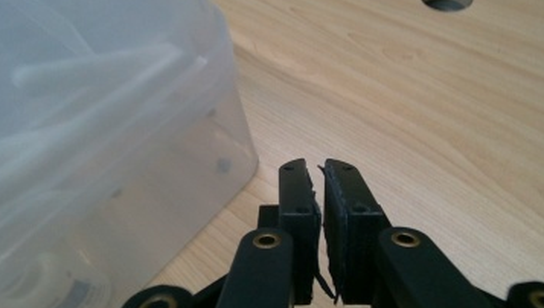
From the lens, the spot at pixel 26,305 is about 14.8 centimeters away.
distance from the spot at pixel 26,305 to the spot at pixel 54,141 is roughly 7.7 centimeters
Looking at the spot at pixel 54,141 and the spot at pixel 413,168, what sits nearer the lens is the spot at pixel 54,141.
